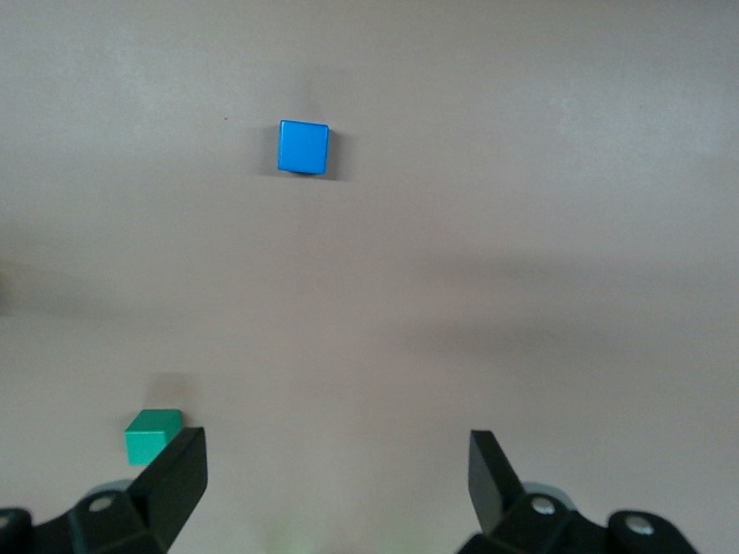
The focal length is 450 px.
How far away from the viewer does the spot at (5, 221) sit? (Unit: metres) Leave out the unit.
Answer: 0.504
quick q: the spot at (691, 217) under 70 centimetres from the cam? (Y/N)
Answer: Y.
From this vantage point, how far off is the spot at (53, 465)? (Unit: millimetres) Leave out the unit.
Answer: 587
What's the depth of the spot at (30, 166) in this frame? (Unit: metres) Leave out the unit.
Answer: 0.491
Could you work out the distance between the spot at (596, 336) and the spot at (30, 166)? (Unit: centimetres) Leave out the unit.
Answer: 71.0
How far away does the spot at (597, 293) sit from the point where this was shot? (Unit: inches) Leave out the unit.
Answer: 22.5
